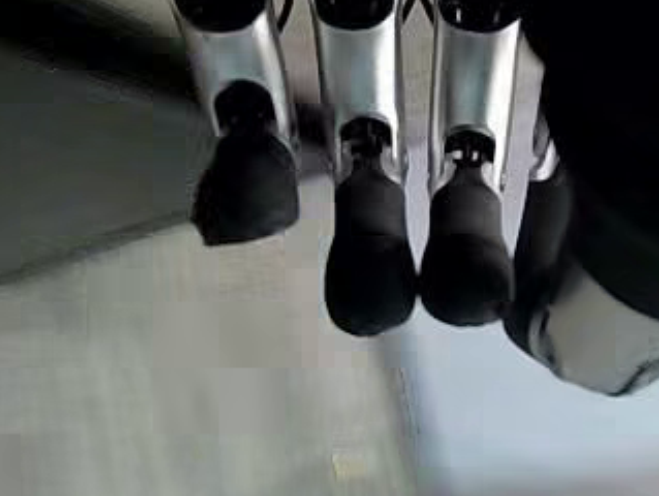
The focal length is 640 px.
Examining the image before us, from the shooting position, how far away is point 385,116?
0.15 meters

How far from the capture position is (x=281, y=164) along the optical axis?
0.14 meters

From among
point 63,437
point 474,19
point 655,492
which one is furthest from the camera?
point 655,492

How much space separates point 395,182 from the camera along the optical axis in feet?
0.49

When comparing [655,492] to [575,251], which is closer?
[575,251]

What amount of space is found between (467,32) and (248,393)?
1012 millimetres

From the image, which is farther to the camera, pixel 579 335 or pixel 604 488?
pixel 604 488

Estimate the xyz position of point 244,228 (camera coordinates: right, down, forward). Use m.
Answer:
(-0.017, -0.004, 0.138)

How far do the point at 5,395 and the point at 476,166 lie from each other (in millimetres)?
837

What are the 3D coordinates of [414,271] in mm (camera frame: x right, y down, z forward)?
(19, 5, 140)

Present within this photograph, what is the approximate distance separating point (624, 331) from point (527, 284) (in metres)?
0.02

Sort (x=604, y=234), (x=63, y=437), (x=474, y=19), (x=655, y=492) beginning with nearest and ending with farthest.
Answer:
(x=604, y=234) < (x=474, y=19) < (x=63, y=437) < (x=655, y=492)

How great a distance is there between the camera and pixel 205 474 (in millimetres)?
988

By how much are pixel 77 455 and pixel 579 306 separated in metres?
0.88

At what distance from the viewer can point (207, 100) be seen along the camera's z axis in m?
0.14

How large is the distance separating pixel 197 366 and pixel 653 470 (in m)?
0.85

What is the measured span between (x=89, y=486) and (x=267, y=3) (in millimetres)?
875

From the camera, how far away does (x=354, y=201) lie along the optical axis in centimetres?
14.4

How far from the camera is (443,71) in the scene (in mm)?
140

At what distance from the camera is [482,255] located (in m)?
0.13

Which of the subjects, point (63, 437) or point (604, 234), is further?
point (63, 437)

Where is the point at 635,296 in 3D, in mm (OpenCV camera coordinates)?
(51, 8, 102)

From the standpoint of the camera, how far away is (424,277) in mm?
134
